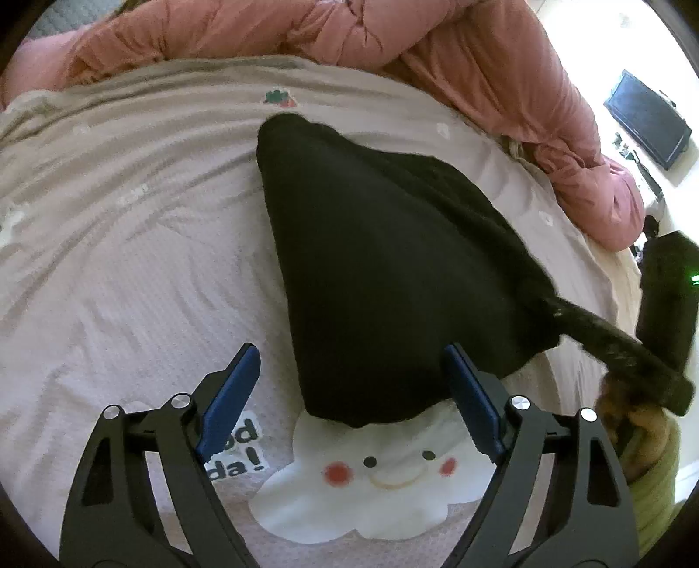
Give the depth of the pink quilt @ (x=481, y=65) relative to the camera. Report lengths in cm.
35.9 centimeters
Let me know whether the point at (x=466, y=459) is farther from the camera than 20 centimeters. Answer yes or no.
No
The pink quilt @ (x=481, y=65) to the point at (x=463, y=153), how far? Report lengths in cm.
22.5 centimeters
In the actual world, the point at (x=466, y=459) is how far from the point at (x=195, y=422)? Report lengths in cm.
15.4 centimeters
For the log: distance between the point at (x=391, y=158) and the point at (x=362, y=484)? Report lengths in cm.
24.2 centimeters
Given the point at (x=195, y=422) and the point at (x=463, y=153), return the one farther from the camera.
The point at (x=463, y=153)
